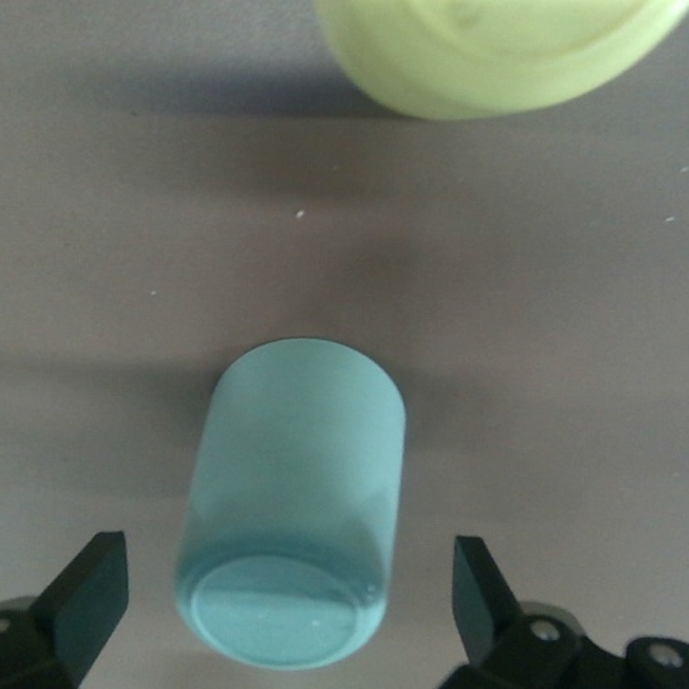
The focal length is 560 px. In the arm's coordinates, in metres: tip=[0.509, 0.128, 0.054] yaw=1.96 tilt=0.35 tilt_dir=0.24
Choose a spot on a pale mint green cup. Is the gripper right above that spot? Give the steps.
Pale mint green cup: at (286, 553)
Going straight down, the gripper lands at: (295, 548)
Error right in the picture: about 0.001 m
Error up in the picture: about 0.024 m
Picture right, in the arm's axes = (cos(yaw), sin(yaw)) = (cos(1.96), sin(1.96)) = (-0.379, 0.925)
Picture up, in the arm's axes = (-sin(yaw), cos(yaw)) = (-0.925, -0.379)
Move = error right * picture right + error up * picture up = 0.001 * (-0.379, 0.925) + 0.024 * (-0.925, -0.379) = (-0.023, -0.008) m
Goal = tip + move = (0.509, 0.128) + (-0.023, -0.008) = (0.486, 0.120) m
Length of the move = sqrt((-0.023)^2 + (-0.008)^2) = 0.024 m
Lined up (within 0.02 m)? 0.024 >= 0.02, so no
